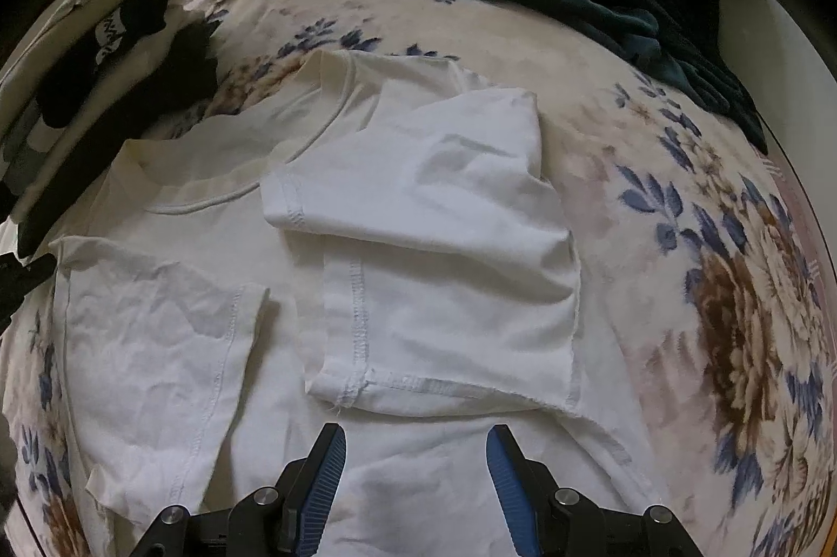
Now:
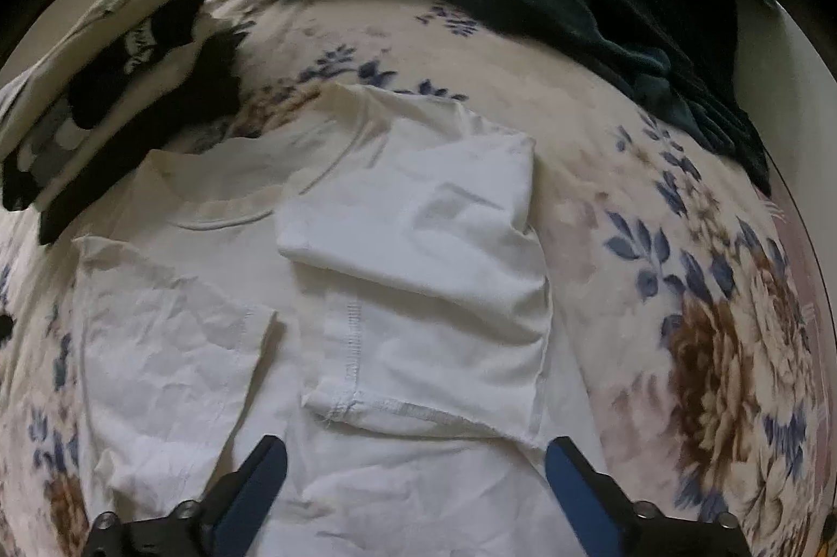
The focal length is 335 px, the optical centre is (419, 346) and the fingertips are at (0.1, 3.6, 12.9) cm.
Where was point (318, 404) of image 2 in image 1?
[325, 389]
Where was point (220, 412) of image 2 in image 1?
[213, 410]
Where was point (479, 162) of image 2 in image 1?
[481, 114]
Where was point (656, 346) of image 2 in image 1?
[682, 301]
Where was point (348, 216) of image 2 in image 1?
[342, 179]
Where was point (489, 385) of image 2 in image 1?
[520, 350]
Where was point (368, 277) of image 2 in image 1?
[370, 238]
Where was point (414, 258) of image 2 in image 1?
[420, 215]
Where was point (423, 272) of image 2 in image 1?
[433, 229]
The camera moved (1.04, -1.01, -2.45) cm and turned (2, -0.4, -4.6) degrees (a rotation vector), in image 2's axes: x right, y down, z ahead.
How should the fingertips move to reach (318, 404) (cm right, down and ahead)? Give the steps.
Match in image 1: (325, 389)
Lens distortion: too large to triangulate
Depth ≈ 17.9 cm
Right of the camera ≈ -5.7 cm
Down from the camera ≈ 3.3 cm
From the fingertips = (right, down, depth) - fingertips = (-5.7, 3.3, 17.9) - (0.1, 3.6, 12.9) = (-5.8, -0.3, 5.0) cm
If I closed now, would that point be between the fingertips? no
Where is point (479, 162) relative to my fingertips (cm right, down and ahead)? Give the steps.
Match in image 1: (481, 114)
Lens distortion: too large to triangulate
Depth ≈ 19.3 cm
Right of the camera ≈ 3.9 cm
Down from the camera ≈ -12.1 cm
From the fingertips = (right, down, depth) - fingertips = (3.9, -12.1, 19.3) - (0.1, 3.6, 12.9) = (3.8, -15.7, 6.4) cm
If I closed now, would that point be between the fingertips? no
